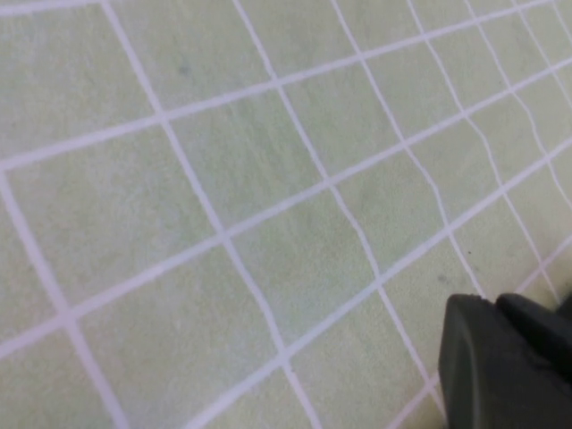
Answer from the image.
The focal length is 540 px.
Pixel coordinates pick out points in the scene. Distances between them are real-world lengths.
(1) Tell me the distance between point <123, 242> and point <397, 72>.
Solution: Roughly 14.1 cm.
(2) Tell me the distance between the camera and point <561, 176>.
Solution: Roughly 27.8 cm.
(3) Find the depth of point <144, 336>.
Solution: Roughly 13.9 cm.
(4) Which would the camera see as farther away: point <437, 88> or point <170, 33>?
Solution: Point <437, 88>.
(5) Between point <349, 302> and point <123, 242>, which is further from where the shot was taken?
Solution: Point <349, 302>.
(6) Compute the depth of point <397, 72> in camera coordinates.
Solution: Roughly 22.8 cm.
